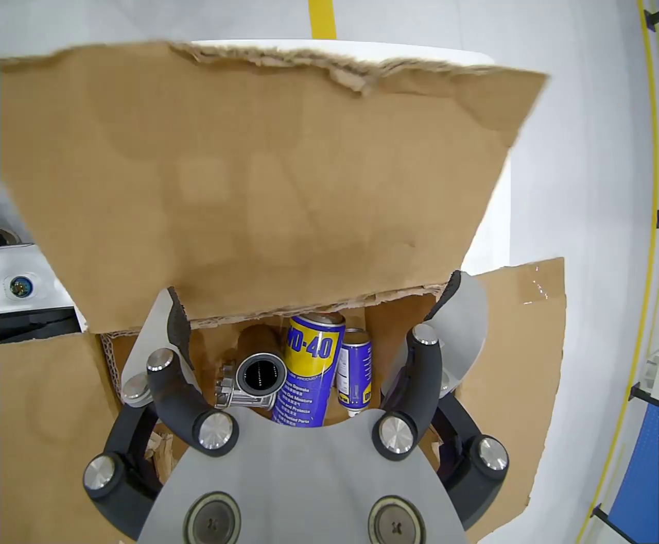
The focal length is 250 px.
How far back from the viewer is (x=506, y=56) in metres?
1.02

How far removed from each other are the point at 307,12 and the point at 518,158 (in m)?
1.14

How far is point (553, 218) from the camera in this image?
1230mm

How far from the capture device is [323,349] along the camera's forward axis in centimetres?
26.3

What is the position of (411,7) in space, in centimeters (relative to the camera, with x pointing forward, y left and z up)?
(91.4, -43.0, 108.5)

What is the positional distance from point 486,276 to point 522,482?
0.24 metres

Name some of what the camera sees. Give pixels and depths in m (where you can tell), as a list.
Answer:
- spray can [310, 368]: 0.266 m
- box [257, 181]

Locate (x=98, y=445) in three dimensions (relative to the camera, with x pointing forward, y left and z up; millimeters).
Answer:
(149, 127, -105)

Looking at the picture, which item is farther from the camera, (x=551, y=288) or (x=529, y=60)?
(x=529, y=60)

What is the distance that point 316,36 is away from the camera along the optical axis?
0.86m

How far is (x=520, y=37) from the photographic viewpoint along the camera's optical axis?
1.02 m

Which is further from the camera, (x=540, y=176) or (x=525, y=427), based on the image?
(x=540, y=176)

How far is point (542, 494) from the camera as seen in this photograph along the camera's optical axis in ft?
5.62

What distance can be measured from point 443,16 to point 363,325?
1.41 metres

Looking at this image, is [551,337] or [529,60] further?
[529,60]

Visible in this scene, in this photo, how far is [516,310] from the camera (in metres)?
0.19

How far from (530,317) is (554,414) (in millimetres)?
2228

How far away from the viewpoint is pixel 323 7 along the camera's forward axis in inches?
33.46
